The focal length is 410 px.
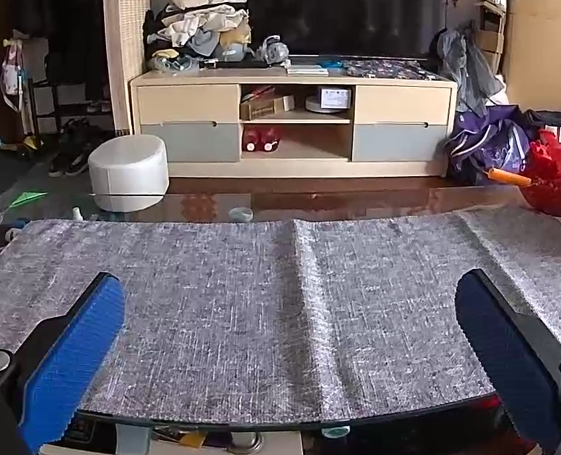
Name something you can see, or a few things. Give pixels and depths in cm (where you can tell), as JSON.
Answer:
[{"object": "white stool", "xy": [129, 164], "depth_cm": 135.9}, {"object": "TV stand", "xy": [292, 125]}, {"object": "grey mat", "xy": [292, 296], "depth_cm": 53.2}]

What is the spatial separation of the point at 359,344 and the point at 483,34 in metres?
1.935

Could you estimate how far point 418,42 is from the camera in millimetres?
1918

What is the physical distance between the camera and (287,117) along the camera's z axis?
1780mm

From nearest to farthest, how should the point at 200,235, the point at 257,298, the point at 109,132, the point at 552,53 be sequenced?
the point at 257,298
the point at 200,235
the point at 552,53
the point at 109,132

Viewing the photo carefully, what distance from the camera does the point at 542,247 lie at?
23.55 inches

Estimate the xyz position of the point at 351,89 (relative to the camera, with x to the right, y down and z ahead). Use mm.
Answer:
(306, -594, 1674)

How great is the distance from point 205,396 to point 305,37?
1889 millimetres

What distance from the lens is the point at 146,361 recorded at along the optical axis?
0.425 metres

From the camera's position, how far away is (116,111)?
1.630m

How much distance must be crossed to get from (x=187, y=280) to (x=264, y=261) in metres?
0.118

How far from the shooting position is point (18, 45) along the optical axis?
5.754ft

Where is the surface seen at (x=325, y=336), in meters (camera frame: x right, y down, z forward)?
(0.051, 0.129, 0.464)

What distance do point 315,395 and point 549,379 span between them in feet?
1.157

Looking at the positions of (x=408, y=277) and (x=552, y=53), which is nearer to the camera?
(x=408, y=277)

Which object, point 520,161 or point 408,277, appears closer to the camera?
point 408,277

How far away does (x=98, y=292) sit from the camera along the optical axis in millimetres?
104

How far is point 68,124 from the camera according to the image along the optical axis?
2.010 metres
